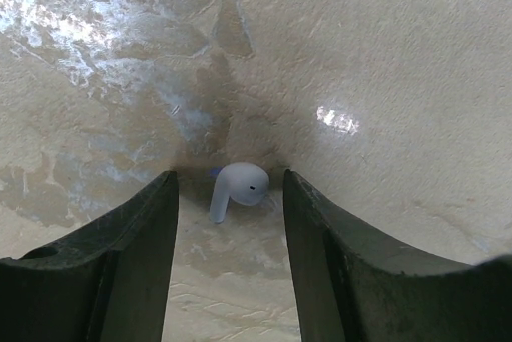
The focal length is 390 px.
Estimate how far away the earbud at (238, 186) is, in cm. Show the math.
Actual size ≈ 2.4 cm
Edge pixels: (212, 200), (266, 172)
Size in pixels = sqrt((266 - 212)^2 + (200 - 172)^2) = 61 px
Distance = focal length * actual size / size in pixels = 390 * 2.4 / 61 = 15.3 cm
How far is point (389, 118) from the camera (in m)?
0.14
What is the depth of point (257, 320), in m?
0.19
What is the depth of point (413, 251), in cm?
7.4
